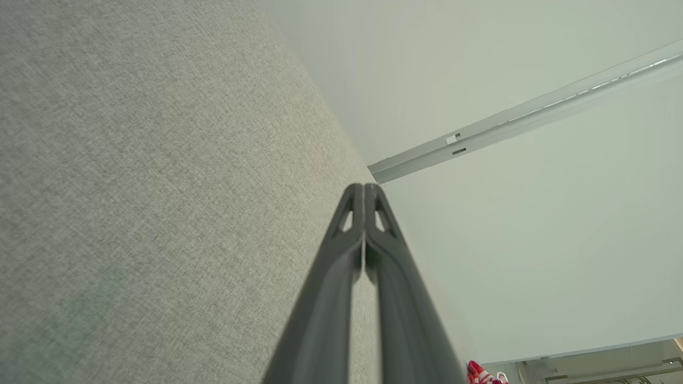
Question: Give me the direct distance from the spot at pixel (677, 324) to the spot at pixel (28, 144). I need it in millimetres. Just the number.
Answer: 1581

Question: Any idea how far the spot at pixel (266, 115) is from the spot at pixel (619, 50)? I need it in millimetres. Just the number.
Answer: 725

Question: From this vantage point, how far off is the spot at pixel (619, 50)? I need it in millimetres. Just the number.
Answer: 550

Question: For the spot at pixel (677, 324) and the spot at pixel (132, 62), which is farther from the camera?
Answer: spot at pixel (677, 324)

